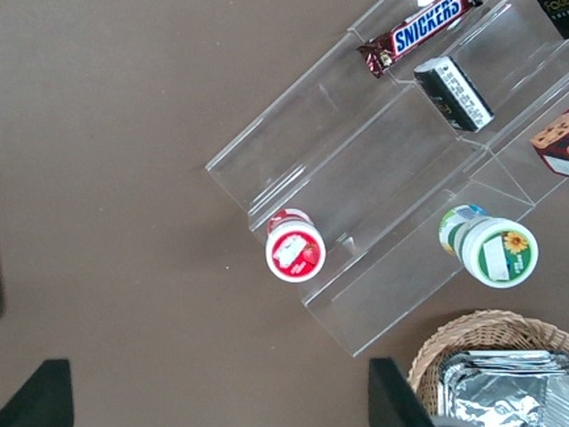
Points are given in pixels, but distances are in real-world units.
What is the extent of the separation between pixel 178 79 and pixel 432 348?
1.446 feet

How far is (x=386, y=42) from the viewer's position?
499mm

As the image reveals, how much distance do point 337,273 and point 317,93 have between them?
0.678ft

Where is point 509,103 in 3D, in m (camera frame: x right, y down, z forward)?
(0.252, -0.125, 0.598)

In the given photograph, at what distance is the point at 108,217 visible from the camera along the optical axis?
2.057 ft

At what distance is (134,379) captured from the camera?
67.4cm

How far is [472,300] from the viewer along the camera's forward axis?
674 millimetres

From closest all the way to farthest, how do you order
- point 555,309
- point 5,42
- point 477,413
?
point 5,42 < point 477,413 < point 555,309

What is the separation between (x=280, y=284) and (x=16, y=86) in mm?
394

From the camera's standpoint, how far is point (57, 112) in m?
0.60

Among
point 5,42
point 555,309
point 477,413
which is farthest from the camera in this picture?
point 555,309

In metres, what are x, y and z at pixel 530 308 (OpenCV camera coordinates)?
(0.304, 0.116, 0.676)

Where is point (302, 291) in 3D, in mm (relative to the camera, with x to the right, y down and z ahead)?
(22, 94, 645)

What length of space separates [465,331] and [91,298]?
18.04 inches

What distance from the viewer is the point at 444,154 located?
623mm

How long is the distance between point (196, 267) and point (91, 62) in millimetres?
273

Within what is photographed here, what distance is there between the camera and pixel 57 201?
2.037ft

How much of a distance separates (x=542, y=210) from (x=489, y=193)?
15.1cm

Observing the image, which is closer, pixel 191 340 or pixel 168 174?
pixel 168 174

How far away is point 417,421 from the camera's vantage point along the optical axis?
0.368 ft

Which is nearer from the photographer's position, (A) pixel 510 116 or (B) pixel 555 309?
(A) pixel 510 116

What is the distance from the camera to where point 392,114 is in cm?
61.1

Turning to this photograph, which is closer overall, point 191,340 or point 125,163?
point 125,163
